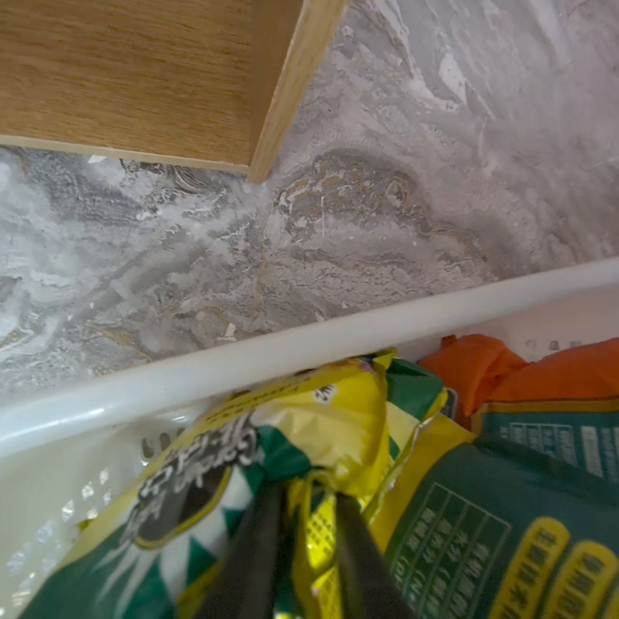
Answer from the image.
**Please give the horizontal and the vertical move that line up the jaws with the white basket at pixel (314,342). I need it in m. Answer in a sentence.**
The move is 0.001 meters to the right and 0.022 meters up.

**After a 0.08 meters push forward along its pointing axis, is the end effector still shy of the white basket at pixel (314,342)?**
no

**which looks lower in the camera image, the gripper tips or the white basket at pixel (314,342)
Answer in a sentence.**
The gripper tips are lower in the camera image.

